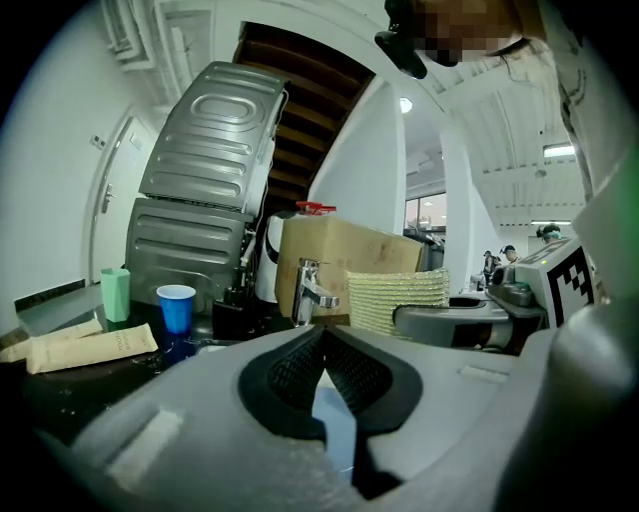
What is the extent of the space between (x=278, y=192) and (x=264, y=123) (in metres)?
1.560

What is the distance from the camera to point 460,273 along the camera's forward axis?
3.500 ft

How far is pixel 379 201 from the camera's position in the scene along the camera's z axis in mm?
989

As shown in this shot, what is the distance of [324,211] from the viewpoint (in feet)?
2.167

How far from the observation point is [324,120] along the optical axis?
4.335ft

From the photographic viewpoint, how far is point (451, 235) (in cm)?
117.7

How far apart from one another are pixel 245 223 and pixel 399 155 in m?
1.063

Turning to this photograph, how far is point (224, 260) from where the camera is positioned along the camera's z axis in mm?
523

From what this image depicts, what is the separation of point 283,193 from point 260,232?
0.856 metres

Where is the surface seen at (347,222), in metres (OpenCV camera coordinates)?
(0.075, -0.088, 0.438)

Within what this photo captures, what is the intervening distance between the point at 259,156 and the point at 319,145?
128.9 cm

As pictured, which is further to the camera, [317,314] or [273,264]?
[273,264]

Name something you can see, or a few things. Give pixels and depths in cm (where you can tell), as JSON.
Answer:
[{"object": "blue cup", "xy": [176, 306]}, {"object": "chrome faucet", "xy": [308, 292], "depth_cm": 31.9}, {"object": "scrubber", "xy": [399, 298], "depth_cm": 13.7}, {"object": "green cup", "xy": [116, 294]}, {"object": "plate", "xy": [337, 432]}, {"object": "cardboard box", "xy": [344, 258], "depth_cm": 45.2}]

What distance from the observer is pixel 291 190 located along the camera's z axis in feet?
6.934

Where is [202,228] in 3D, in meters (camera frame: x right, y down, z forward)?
(-0.455, -0.089, 0.479)

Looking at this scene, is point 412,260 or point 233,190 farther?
point 412,260

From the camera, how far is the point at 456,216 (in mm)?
1140

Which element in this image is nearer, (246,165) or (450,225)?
(246,165)
